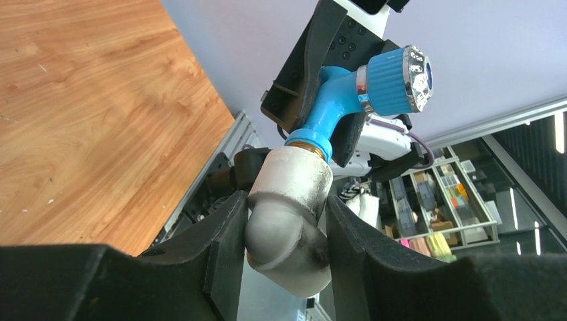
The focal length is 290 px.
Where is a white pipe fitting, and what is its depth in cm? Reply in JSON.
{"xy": [284, 239], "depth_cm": 12.2}
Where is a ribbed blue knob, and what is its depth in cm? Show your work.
Pixel: (398, 69)
Endpoints: (367, 84), (431, 76)
Size in the image = √((431 - 367)² + (84 - 76)²) = 64 px
Actual size ≈ 3.4 cm
Distance = focal length × actual size / size in the image = 290 × 3.4 / 64 = 15.4 cm
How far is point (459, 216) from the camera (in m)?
4.058
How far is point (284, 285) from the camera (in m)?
0.131
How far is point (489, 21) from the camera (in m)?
0.627
